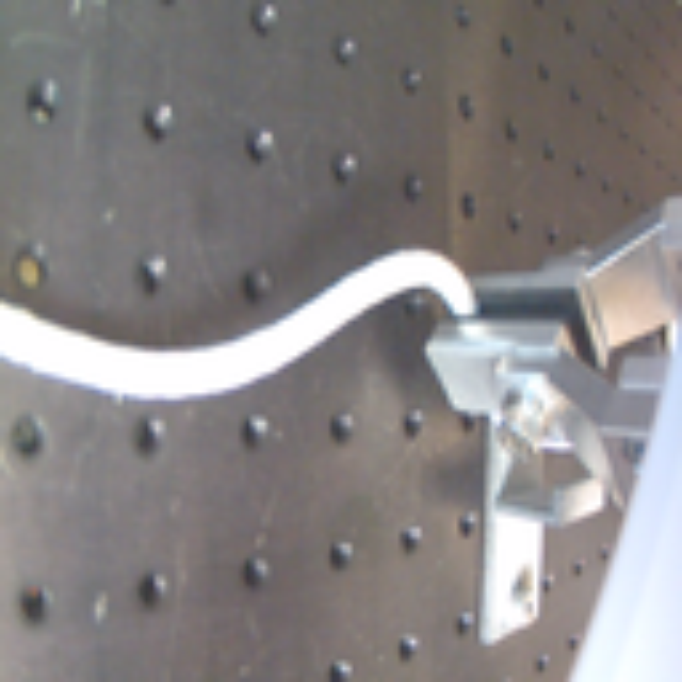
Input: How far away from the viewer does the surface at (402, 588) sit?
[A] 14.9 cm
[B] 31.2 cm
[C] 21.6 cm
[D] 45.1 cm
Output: A
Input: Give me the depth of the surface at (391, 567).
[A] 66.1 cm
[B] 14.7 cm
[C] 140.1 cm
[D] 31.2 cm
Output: B
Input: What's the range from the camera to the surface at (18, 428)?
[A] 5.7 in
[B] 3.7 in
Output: B
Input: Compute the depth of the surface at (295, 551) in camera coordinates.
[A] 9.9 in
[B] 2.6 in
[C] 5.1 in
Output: C
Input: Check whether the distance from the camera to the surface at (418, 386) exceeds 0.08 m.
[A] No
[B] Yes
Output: B
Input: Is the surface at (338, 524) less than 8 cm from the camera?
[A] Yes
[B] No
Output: B
